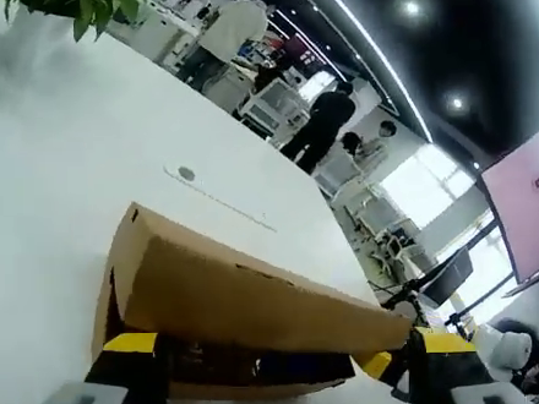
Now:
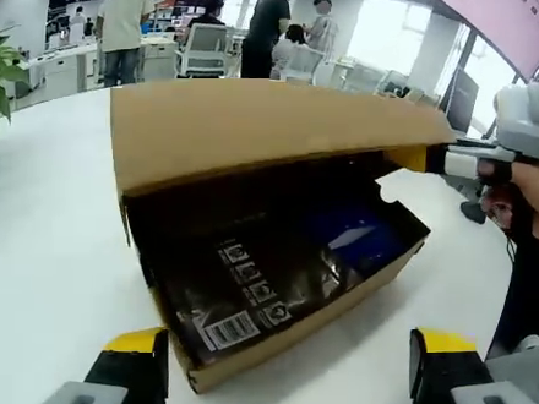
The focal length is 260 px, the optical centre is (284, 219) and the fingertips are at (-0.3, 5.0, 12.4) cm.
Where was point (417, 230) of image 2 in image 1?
[342, 372]
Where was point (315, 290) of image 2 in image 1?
[234, 369]
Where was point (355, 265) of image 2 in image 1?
[276, 370]
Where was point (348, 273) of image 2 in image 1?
[266, 373]
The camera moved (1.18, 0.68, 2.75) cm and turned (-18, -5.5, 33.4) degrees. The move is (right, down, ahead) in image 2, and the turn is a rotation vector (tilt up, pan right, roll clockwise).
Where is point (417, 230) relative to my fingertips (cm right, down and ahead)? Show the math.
Same point in image 1: (342, 372)
Lens distortion: too large to triangulate
Estimated depth ≈ 28.7 cm
Right of the camera ≈ 16.1 cm
Down from the camera ≈ 1.4 cm
From the fingertips = (right, down, depth) − fingertips = (16.1, 1.4, 28.7) − (-0.3, 5.0, 12.4) = (16.4, -3.6, 16.3) cm
Is that point where the fingertips would close? no
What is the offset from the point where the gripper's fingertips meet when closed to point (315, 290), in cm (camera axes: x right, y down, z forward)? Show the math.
Same point in image 1: (234, 369)
Lens distortion: too large to triangulate
Estimated depth ≈ 21.2 cm
Right of the camera ≈ 2.6 cm
Down from the camera ≈ 6.0 cm
From the fingertips = (right, down, depth) − fingertips = (2.6, 6.0, 21.2) − (-0.3, 5.0, 12.4) = (2.9, 1.0, 8.8) cm
Is that point where the fingertips would close? no
